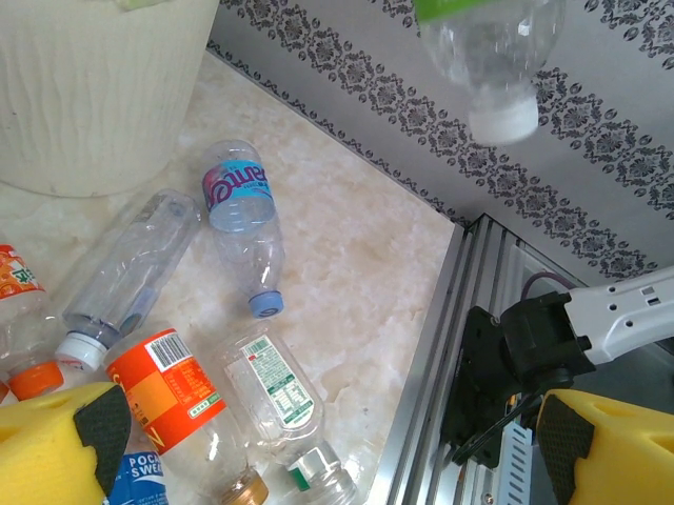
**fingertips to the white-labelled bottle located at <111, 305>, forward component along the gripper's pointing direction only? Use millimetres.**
205 millimetres

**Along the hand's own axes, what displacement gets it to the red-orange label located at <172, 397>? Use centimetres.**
11.5 centimetres to the left, 14.8 centimetres down, 15.0 centimetres forward

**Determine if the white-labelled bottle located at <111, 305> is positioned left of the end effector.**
yes

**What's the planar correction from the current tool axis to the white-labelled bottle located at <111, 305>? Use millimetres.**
176 millimetres to the left, 107 millimetres down

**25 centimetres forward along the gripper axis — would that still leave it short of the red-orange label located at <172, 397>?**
no

